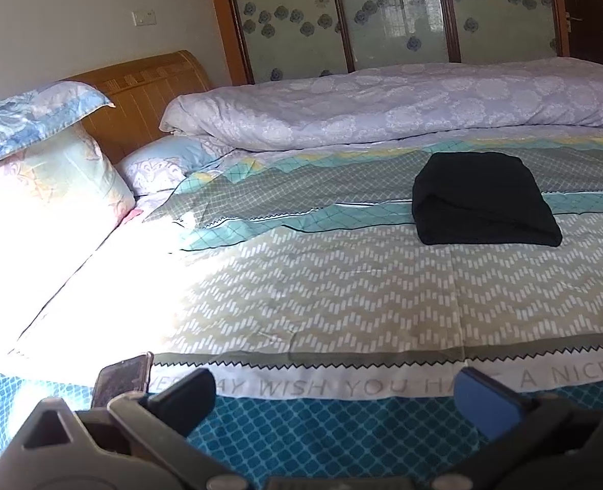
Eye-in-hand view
* **the bed sheet at 330,290 → the rolled lilac duvet at 432,100 length:** 81.7 cm
* **farther from lens, the spot at 164,406 or the bed sheet at 330,290:** The bed sheet at 330,290
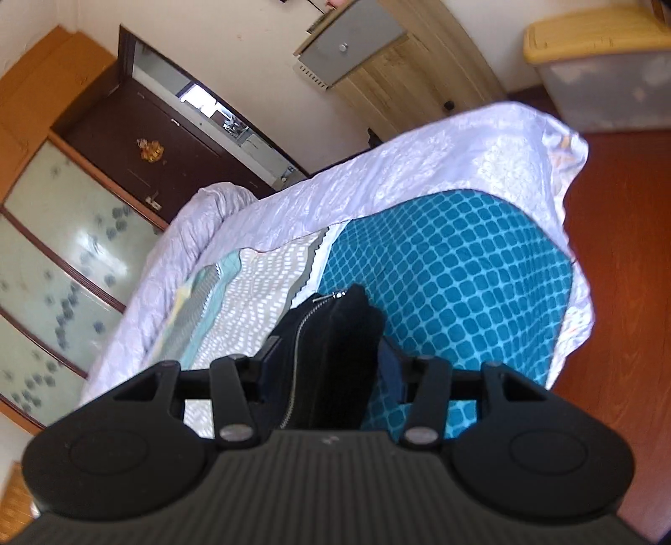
* **the teal bedspread at 461,273 → the spot at 104,79 length:** 309.1 cm
* **farther from lens, the spot at 83,341 or the teal bedspread at 461,273:** The spot at 83,341
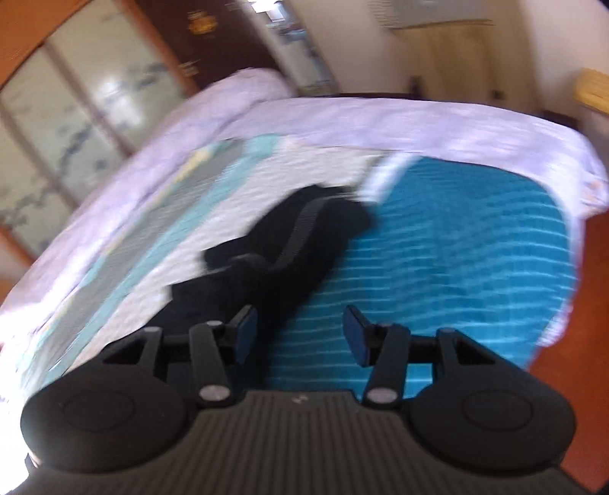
* **the spot at 131,281 → the spot at 142,174 length:** 67.0 cm
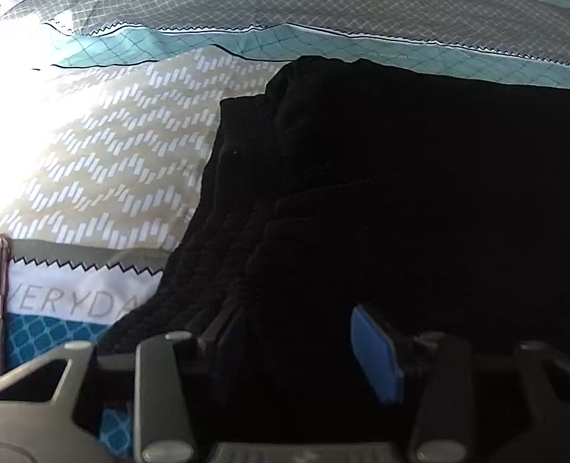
* **the spot at 38,253 → the spot at 100,36 length:** 33.6 cm
